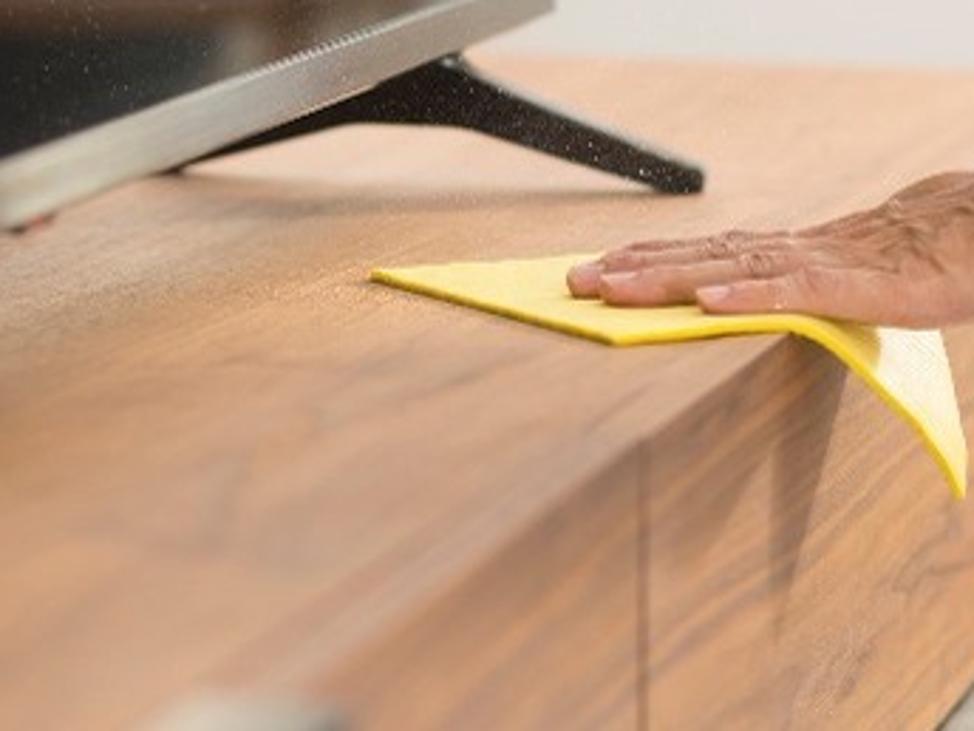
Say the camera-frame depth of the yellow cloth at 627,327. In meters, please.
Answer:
approximately 1.517 meters
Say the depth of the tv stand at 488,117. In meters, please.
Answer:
approximately 1.825 meters
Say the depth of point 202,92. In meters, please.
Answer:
approximately 1.583 meters
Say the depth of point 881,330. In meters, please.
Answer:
approximately 1.572 meters
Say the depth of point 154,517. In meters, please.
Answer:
approximately 1.311 meters
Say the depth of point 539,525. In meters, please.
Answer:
approximately 1.317 meters
